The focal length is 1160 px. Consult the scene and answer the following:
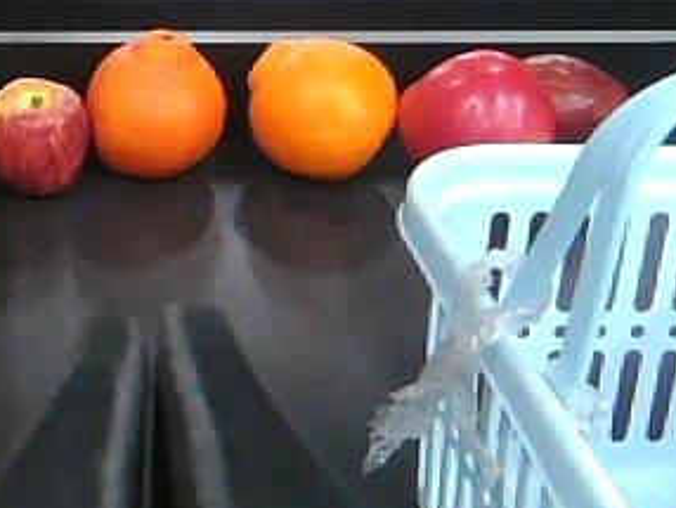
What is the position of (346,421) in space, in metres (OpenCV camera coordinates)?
(0.003, 0.078, 0.579)

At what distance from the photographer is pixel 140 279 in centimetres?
66.2

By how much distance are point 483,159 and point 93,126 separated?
347 mm

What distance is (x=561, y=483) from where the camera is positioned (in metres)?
0.330

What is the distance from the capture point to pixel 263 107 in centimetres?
75.8

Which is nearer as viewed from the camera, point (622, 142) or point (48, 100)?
point (622, 142)

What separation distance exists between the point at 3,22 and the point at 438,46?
326 millimetres

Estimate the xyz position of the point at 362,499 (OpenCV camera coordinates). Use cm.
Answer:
(0.9, 10.5, 53.3)

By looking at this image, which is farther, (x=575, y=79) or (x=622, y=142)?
(x=575, y=79)

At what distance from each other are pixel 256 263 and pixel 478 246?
0.230m

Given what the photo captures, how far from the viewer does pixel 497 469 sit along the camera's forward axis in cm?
39.8

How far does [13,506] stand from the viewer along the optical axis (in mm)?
80

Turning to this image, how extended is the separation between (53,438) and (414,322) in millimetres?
570

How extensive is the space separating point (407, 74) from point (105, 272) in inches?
11.63

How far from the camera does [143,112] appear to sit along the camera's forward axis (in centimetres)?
72.2

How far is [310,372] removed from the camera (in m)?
0.608

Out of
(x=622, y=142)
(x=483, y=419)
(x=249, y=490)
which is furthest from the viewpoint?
(x=483, y=419)

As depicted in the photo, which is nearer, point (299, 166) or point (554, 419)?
point (554, 419)

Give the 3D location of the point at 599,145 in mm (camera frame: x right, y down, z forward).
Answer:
(69, -30, 329)

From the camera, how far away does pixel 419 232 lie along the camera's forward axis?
1.410 feet

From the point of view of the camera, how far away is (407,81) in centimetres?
85.2

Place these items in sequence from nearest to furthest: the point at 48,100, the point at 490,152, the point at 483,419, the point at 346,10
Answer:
the point at 483,419, the point at 490,152, the point at 48,100, the point at 346,10

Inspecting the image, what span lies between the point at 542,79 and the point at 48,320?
38.3cm
